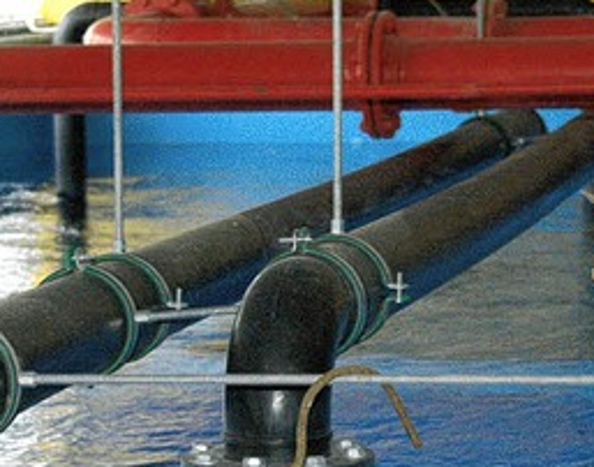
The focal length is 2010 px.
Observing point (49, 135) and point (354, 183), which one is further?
point (49, 135)

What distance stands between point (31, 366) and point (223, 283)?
102cm

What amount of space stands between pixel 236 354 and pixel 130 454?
3.09 metres

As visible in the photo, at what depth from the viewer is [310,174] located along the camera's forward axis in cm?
1302

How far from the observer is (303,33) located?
6702 millimetres

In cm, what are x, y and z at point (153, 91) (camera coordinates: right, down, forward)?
(-35, -35, 502)

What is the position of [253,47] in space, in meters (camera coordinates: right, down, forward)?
(-0.11, -0.47, 5.07)

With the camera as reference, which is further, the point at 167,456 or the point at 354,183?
the point at 167,456

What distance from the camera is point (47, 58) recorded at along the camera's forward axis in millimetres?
5221

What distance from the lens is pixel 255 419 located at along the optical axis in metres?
2.53

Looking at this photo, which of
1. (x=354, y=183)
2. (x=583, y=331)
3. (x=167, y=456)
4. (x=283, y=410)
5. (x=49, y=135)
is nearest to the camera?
(x=283, y=410)

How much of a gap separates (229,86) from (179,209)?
20.3 ft

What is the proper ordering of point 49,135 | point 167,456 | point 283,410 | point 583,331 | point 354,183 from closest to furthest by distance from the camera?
point 283,410, point 354,183, point 167,456, point 583,331, point 49,135

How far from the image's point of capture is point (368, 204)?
438 cm

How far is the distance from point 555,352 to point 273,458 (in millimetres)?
4228

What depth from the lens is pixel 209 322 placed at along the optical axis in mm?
7643

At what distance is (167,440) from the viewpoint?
578 cm

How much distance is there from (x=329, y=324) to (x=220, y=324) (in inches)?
200

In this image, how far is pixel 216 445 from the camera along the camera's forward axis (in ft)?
8.65

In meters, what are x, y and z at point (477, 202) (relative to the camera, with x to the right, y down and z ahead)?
(0.35, -0.06, 3.87)

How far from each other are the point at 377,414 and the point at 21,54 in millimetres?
1595

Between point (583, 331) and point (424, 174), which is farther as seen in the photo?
point (583, 331)

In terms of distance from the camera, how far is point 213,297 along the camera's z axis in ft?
12.3
